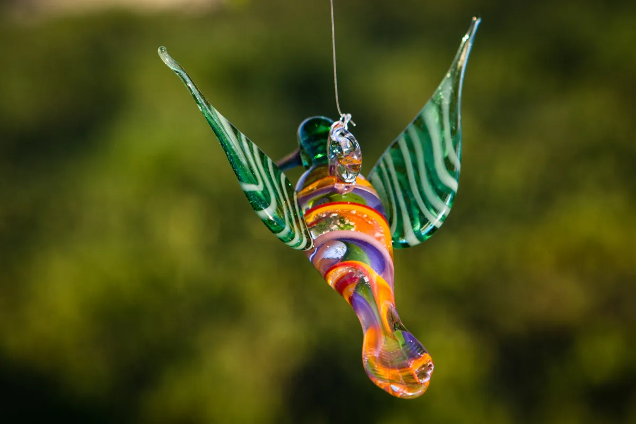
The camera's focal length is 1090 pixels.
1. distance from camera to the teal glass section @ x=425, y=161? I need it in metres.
0.320 m
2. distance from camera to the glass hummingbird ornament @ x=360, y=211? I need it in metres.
0.302 m
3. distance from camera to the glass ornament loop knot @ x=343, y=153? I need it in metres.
0.297 m
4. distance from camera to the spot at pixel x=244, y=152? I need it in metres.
0.277 m
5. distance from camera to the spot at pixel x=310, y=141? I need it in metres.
0.326 m
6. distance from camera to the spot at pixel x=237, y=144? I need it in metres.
0.275 m
